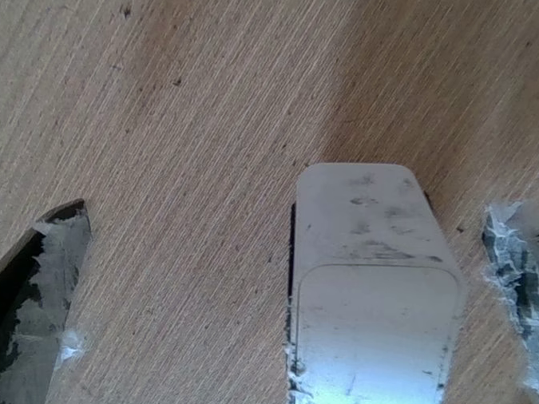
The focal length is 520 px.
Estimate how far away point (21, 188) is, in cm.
15.3
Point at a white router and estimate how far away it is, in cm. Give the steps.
Pixel: (376, 282)
Edge pixels: (287, 331), (454, 340)
Size in the image = √((454 - 287)² + (340 - 331)²) = 167 px
Physical size ≈ 2.7 cm
Depth = focal length · physical size / size in the image = 520 · 2.7 / 167 = 8.4 cm
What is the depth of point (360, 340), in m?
0.087
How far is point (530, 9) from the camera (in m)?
0.130
